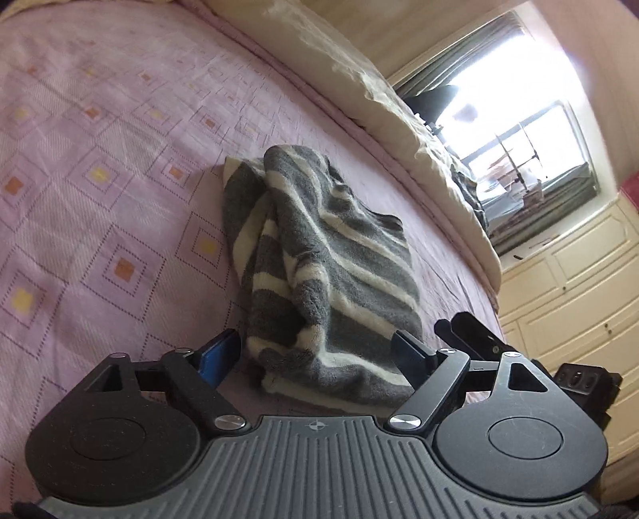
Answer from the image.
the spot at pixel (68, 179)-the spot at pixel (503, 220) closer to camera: spot at pixel (68, 179)
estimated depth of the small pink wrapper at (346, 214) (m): Small pink wrapper not found
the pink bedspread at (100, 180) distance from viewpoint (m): 0.129
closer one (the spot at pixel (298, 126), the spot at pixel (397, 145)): spot at pixel (298, 126)
